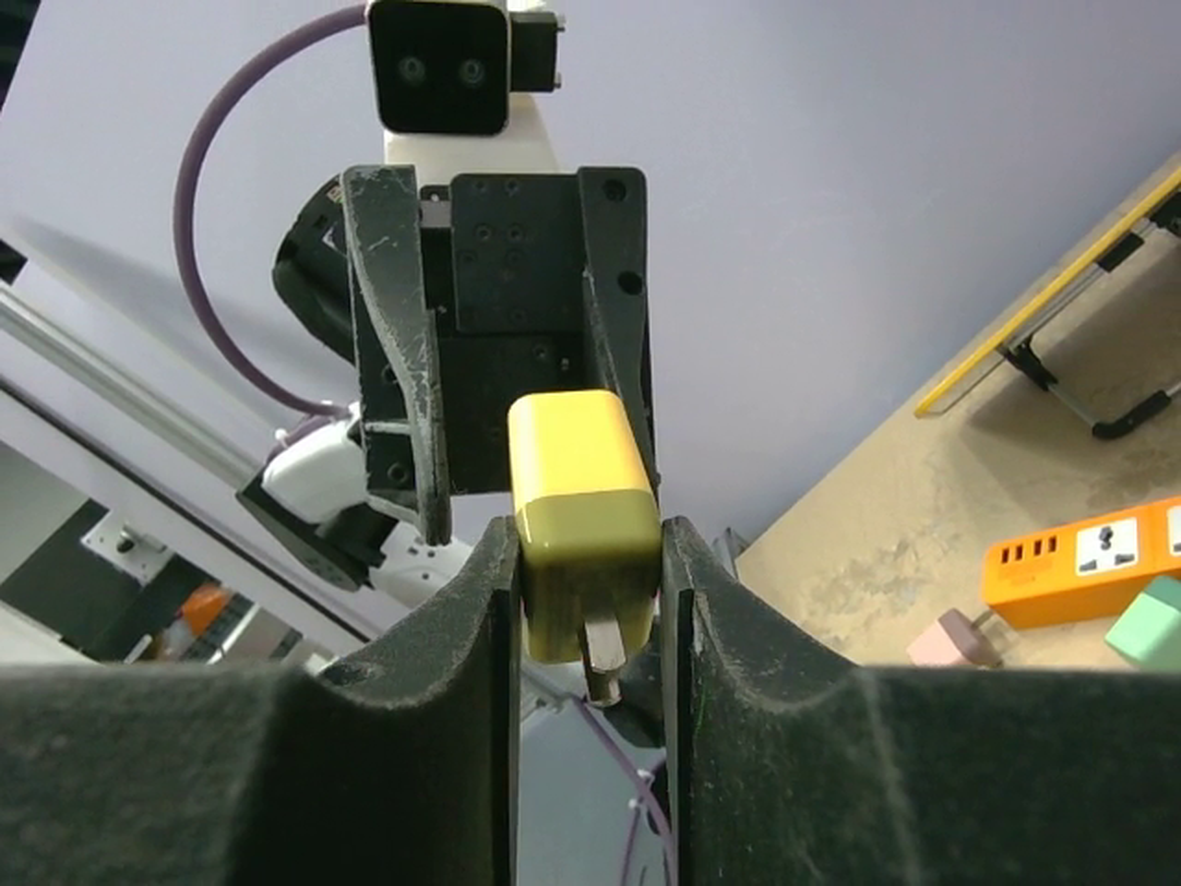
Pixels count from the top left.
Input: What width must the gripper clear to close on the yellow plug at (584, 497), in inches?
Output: roughly 1.0 inches
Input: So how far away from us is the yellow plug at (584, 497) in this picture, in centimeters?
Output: roughly 13.5 centimeters
